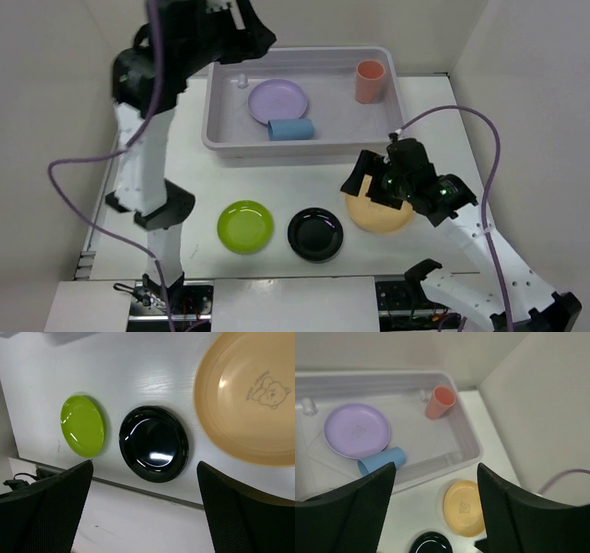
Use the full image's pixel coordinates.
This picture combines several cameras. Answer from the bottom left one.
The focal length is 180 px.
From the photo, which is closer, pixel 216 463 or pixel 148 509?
pixel 216 463

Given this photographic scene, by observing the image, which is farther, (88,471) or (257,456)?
(257,456)

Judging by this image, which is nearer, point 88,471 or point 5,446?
point 88,471

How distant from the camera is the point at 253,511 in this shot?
66mm

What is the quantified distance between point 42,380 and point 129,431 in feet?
1.037

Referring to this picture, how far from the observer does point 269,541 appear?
0.061m

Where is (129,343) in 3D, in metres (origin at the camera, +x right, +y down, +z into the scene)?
(-0.040, -0.181, 0.331)

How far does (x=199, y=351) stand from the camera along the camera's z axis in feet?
0.901

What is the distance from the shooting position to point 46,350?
451 millimetres

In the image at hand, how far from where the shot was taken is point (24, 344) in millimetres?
490

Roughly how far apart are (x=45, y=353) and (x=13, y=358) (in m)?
0.164

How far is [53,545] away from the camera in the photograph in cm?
9.0

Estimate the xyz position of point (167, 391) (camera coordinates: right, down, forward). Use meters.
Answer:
(0.027, -0.088, 0.316)

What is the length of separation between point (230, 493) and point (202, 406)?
0.699 feet

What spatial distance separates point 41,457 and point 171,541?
48.6 centimetres

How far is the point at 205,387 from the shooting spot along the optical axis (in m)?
0.273

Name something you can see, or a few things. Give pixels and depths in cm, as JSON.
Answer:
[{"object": "black plate", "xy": [155, 444], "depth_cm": 34.8}]

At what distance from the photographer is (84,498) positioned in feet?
0.424
